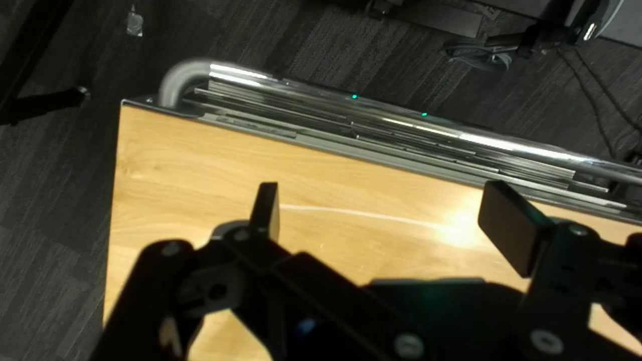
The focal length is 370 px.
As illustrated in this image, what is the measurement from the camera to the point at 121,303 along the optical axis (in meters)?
0.08

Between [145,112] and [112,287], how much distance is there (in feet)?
0.71

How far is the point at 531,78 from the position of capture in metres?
1.26

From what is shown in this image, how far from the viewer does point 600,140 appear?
131.7 centimetres

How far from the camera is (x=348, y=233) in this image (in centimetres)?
42.1

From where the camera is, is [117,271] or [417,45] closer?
[117,271]

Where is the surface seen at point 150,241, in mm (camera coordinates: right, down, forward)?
(-198, 69, 423)

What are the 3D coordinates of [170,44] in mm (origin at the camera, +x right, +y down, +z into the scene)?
(-497, -451, 1209)

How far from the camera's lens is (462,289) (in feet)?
0.30

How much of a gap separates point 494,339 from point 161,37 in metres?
1.36

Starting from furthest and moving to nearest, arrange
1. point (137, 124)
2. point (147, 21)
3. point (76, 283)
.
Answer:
1. point (76, 283)
2. point (147, 21)
3. point (137, 124)

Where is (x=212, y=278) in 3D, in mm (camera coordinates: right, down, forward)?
(-30, 26, 100)

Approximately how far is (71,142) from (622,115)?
6.440 ft

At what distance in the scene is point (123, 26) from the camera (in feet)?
3.92

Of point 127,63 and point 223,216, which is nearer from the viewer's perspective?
point 223,216

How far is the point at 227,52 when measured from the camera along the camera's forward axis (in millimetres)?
1212

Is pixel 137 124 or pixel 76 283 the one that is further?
pixel 76 283

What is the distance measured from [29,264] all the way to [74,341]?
0.38 metres

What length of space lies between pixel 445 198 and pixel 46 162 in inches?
57.84

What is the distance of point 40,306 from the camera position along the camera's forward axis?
150.9cm

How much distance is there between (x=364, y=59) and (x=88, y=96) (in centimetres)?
95.0

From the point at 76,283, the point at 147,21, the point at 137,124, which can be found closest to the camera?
the point at 137,124

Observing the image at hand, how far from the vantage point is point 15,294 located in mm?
1494
